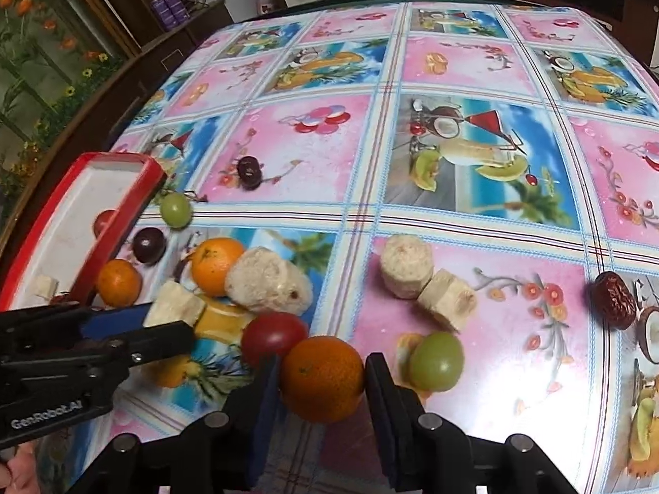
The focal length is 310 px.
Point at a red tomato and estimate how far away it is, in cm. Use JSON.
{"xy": [273, 336], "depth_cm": 13.3}
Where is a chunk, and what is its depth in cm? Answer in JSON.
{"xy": [175, 306], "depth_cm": 16.4}
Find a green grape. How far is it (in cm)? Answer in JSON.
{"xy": [437, 362], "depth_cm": 11.5}
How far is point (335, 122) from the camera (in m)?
0.222
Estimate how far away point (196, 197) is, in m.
0.229
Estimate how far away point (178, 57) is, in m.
1.012
